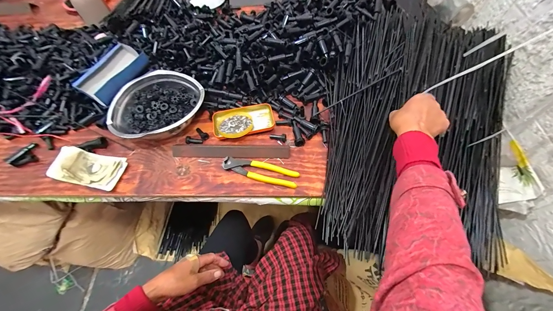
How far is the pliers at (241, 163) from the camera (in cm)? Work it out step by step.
Edges: (222, 166), (297, 186)
Real size across the view ≈ 16.8 cm
Size in the image = √((297 − 222)² + (186 − 166)²) = 78 px
Focal length ≈ 230 px
Distance = focal length × real size ÷ size in the image = 230 × 16.8 ÷ 78 = 49.5 cm
